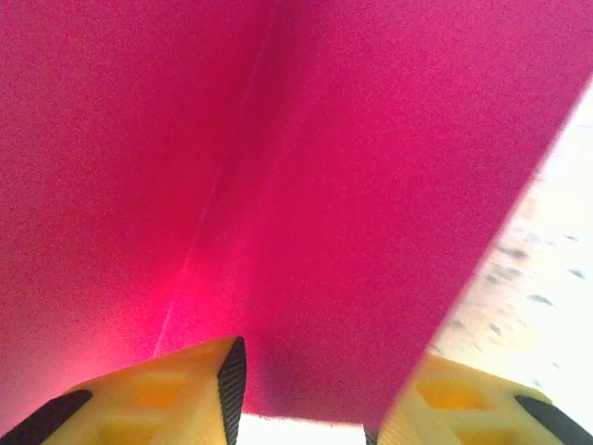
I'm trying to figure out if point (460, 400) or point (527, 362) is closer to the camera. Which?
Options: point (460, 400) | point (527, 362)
point (460, 400)
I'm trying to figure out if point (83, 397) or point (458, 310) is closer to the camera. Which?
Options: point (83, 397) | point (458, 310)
point (83, 397)
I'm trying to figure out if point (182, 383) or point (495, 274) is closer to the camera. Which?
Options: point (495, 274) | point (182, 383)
point (182, 383)
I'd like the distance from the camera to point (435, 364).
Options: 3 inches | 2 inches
3 inches
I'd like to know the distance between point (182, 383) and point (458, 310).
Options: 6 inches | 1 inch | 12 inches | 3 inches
3 inches
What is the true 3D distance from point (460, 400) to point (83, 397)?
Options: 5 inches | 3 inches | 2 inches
3 inches
